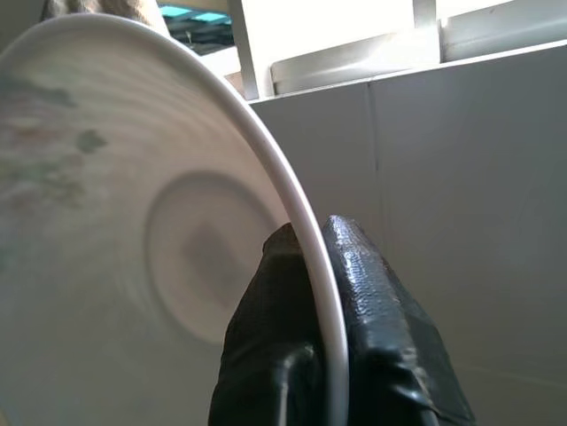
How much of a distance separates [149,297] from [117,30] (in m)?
0.10

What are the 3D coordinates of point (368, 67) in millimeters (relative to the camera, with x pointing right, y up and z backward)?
(84, 137, -349)

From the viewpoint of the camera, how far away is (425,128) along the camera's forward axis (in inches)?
10.09

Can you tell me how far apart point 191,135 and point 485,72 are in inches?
8.06

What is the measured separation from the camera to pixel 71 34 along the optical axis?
0.08 meters

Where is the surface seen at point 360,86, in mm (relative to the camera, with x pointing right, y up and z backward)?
(59, 93, -274)

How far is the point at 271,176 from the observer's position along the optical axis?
61 mm

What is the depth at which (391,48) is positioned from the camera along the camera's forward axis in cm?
33.3

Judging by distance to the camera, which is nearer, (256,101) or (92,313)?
(92,313)

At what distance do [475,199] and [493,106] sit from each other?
63 mm

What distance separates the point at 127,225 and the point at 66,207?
2.2 cm

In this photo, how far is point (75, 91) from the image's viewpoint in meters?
0.11

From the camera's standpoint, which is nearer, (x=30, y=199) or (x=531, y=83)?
(x=30, y=199)

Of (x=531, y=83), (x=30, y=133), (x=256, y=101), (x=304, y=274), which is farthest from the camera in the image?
(x=256, y=101)

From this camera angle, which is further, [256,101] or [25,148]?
[256,101]

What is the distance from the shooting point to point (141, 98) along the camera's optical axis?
4.11 inches

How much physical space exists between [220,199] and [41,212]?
0.217 feet

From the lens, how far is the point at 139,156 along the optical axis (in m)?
0.12

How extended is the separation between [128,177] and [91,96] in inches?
1.21

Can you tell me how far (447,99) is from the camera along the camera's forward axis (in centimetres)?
24.3

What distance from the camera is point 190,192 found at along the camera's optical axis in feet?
0.42

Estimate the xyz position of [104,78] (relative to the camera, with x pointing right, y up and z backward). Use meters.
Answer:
(-0.050, 0.036, -0.099)

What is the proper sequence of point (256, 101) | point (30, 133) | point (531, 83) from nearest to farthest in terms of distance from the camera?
point (30, 133) → point (531, 83) → point (256, 101)
